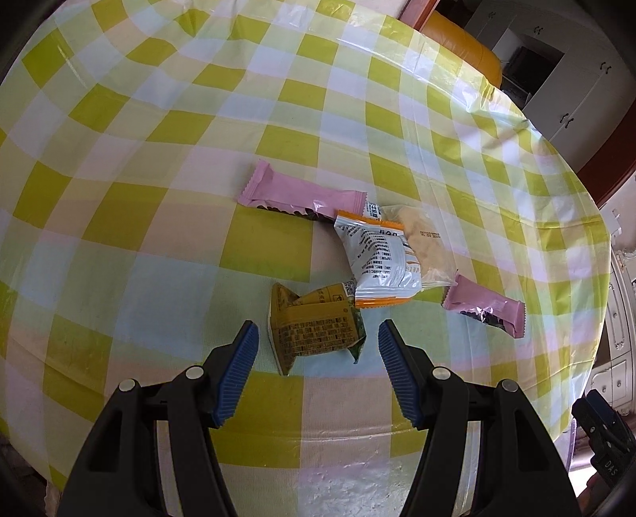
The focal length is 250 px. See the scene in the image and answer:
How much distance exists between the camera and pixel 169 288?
0.406 feet

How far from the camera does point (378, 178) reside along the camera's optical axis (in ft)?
0.756

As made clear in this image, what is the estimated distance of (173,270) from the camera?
5.09 inches

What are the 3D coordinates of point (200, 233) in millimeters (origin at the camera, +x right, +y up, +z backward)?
(-77, 20, -146)

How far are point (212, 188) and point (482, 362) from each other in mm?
265

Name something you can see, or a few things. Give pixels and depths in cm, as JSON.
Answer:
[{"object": "shorter pink wrapper", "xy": [487, 308], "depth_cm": 16.3}, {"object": "table", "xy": [119, 167], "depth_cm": 14.5}, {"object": "pale biscuit", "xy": [425, 247], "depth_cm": 17.7}, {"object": "yellow-green snack packet", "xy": [314, 326], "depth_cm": 11.9}, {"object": "white-and-orange packet", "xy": [379, 261], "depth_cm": 13.5}]

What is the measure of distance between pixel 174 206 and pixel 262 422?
0.149 meters

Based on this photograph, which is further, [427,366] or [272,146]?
[272,146]

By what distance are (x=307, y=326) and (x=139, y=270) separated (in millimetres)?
108

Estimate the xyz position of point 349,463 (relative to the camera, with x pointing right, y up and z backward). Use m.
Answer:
(0.018, -0.115, -0.106)

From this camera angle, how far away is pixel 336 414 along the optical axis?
12.0 cm

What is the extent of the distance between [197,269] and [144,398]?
8.7cm

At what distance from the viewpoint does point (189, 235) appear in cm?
14.2

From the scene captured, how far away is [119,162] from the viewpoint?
14.7 cm

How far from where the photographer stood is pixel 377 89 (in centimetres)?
29.4

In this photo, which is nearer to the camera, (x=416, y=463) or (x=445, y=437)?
(x=445, y=437)

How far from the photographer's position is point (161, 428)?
8.7 cm

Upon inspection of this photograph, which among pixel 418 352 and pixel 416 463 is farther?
pixel 416 463
